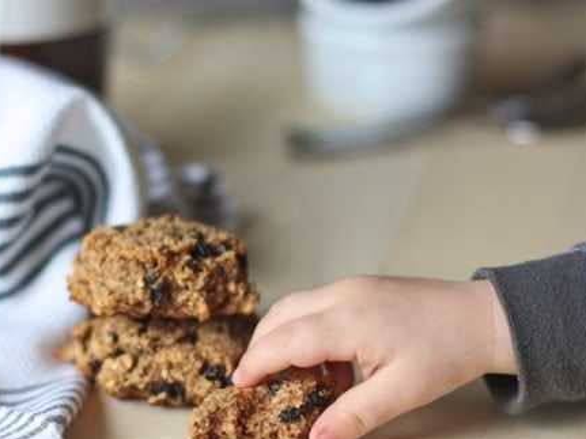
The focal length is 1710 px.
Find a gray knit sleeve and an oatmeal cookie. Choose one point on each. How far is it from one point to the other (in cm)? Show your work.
Gray knit sleeve: at (555, 332), depth ≈ 56.4 cm
Oatmeal cookie: at (159, 356), depth ≈ 59.0 cm
Gap in the image plane ≈ 13.2 cm
Depth gap = 59.0 - 56.4 = 2.6 cm
Total distance = √(gap in the image plane² + depth gap²) = √(13.2² + 2.6²) = 13.5 cm
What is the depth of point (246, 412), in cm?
56.5
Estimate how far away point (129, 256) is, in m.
0.58
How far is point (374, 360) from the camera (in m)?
0.56
